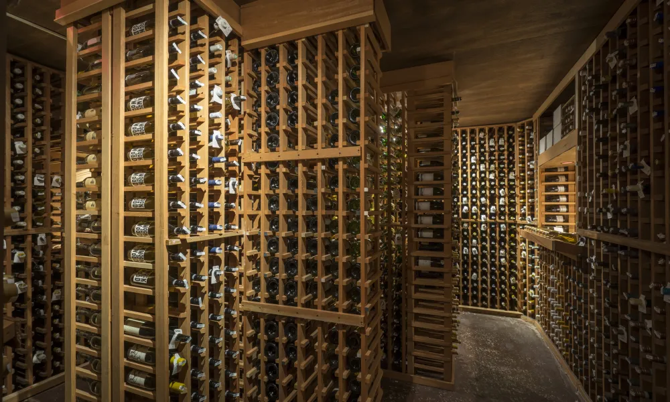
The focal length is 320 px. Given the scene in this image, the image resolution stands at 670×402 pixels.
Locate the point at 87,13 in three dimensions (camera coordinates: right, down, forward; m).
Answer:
(-1.60, -1.21, 2.07)

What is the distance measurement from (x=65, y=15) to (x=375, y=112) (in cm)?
219

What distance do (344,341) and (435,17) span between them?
2.58m

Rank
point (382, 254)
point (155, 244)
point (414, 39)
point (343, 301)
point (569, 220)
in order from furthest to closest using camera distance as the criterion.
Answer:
point (569, 220) > point (382, 254) > point (414, 39) > point (343, 301) > point (155, 244)

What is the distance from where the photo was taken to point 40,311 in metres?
3.20

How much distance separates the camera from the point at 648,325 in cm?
211

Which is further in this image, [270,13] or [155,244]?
[270,13]

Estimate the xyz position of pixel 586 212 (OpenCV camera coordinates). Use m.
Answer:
(2.36, 0.11, 3.02)

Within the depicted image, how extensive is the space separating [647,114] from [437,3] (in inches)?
63.7

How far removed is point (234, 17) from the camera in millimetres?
2461

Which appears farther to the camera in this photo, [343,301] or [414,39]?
[414,39]

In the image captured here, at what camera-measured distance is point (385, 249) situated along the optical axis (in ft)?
12.0

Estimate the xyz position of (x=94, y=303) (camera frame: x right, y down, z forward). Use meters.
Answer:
(-1.54, 0.66, 2.07)

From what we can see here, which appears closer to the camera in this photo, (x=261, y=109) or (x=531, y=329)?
(x=261, y=109)

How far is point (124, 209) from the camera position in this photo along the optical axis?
6.88 feet

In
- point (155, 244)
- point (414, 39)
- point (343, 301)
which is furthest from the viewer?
point (414, 39)

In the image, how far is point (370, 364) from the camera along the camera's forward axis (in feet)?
8.26

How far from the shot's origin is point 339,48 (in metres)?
2.28

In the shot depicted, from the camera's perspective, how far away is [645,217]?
2.15 meters

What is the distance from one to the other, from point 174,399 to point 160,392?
341mm

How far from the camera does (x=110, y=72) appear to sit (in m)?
2.02

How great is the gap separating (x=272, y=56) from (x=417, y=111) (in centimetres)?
161

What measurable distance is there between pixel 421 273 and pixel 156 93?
2895 millimetres
